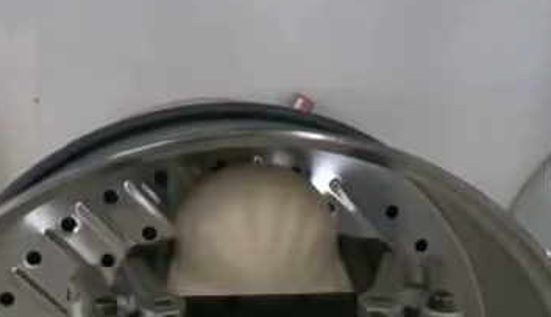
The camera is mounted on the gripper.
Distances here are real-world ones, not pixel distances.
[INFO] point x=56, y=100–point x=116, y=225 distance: 165 millimetres
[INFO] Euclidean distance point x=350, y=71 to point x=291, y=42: 51 millimetres
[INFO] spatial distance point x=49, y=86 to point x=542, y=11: 386 millimetres
